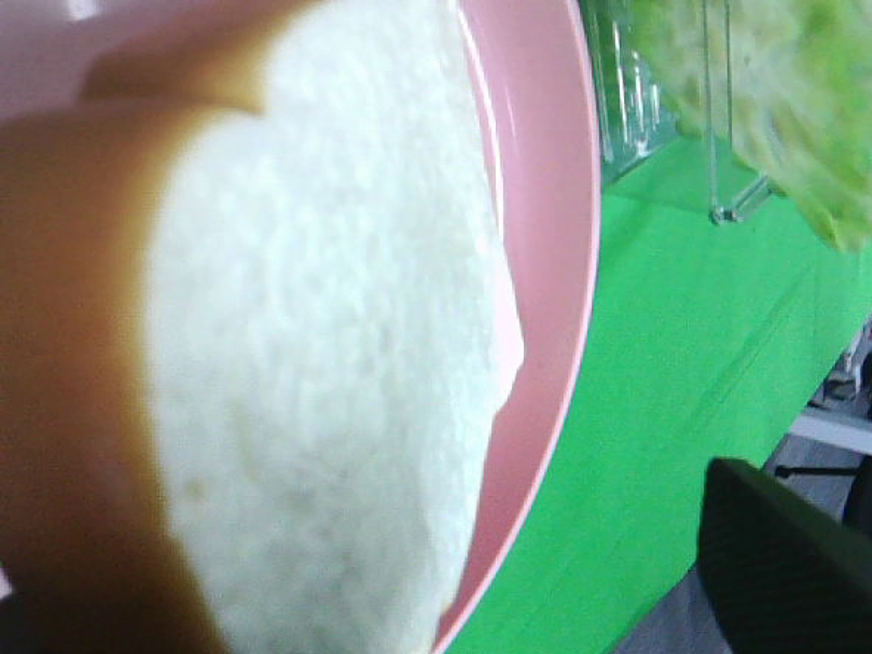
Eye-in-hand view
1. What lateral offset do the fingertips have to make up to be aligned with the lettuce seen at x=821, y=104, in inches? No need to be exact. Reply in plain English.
The left-right offset of the lettuce seen at x=821, y=104 with respect to the end effector is 3 in to the right.
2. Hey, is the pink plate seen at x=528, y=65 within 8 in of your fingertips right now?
Yes.
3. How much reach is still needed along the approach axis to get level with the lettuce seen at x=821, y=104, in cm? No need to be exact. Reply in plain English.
Along where the gripper points, the separation between its tips and the lettuce seen at x=821, y=104 is 7 cm.
